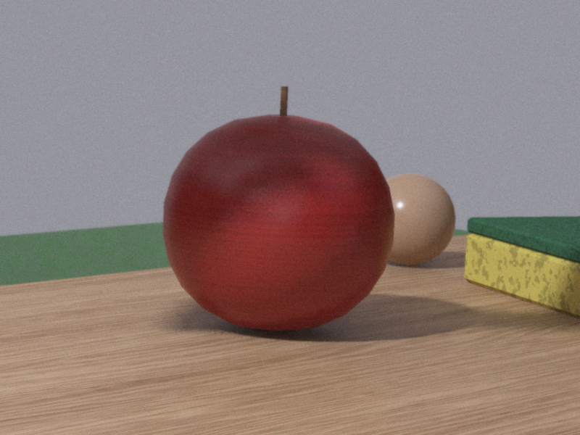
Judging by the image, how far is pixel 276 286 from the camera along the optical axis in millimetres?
653

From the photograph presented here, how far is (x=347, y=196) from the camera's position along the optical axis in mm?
655

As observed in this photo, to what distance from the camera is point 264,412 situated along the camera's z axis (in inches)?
22.02

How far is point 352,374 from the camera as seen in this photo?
24.32 inches

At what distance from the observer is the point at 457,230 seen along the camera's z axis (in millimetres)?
6849

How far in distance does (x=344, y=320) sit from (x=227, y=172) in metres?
0.09

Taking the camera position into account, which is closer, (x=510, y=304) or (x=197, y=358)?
(x=197, y=358)

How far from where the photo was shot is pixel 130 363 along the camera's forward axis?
618mm

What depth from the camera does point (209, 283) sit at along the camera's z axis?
66.1 centimetres

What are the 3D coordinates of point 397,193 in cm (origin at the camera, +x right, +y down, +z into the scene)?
(4.6, -1.0, 83.9)

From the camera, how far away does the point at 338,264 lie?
2.150 ft

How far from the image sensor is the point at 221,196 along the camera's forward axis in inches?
25.68

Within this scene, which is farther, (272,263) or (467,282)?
(467,282)

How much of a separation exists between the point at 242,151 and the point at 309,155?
0.074 ft

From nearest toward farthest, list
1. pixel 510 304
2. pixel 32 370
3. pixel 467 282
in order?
pixel 32 370 < pixel 510 304 < pixel 467 282

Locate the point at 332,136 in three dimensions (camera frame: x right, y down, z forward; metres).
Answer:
(0.014, -0.027, 0.668)

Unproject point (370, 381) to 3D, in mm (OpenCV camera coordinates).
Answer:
(25, 51, 608)

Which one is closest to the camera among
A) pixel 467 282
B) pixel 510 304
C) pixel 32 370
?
pixel 32 370

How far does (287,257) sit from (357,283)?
0.03m

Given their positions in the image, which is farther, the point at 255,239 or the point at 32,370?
the point at 255,239

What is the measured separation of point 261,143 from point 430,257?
205mm

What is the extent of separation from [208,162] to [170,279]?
5.29 inches

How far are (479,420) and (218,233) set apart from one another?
0.427ft
